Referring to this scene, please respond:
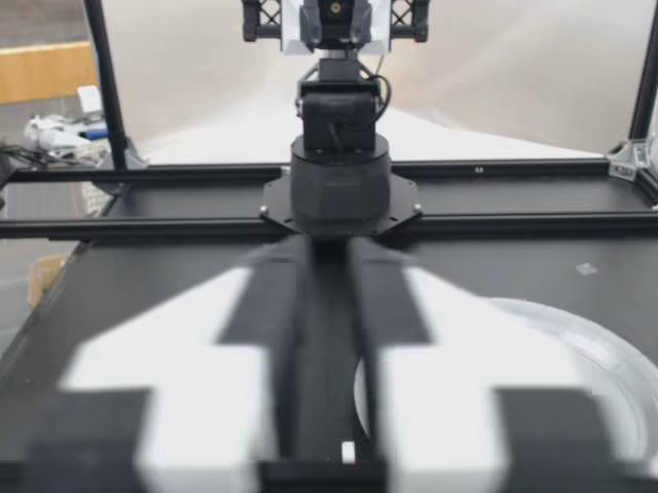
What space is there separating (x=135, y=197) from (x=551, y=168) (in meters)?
0.595

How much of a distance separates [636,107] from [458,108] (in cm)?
27.3

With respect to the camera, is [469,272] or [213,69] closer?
[469,272]

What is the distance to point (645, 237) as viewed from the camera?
782 millimetres

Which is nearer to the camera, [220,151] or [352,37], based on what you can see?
[352,37]

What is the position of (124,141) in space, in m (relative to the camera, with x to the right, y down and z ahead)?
(-0.293, -0.168, 0.954)

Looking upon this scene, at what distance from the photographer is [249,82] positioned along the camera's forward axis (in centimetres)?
99.7

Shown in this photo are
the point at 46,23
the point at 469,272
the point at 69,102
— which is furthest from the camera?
the point at 46,23

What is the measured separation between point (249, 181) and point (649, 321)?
56.9cm

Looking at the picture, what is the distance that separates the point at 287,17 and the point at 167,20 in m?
0.368

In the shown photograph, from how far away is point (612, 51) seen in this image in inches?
36.01

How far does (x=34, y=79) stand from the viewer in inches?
158.21

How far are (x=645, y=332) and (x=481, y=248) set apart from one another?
0.691ft

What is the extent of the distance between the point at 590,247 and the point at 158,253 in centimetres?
51.0

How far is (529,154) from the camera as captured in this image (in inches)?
39.74

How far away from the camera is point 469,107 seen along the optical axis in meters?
1.060

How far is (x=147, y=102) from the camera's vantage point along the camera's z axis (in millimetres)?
960

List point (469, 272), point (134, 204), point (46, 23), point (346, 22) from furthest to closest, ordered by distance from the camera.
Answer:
point (46, 23) → point (134, 204) → point (469, 272) → point (346, 22)

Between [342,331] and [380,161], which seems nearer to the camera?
[342,331]

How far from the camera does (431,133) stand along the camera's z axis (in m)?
1.088

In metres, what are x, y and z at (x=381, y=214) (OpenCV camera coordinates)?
(0.068, -0.051, 0.792)

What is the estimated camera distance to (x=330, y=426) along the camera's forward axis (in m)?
0.524

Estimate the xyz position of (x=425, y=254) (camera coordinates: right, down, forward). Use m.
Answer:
(0.116, -0.003, 0.762)
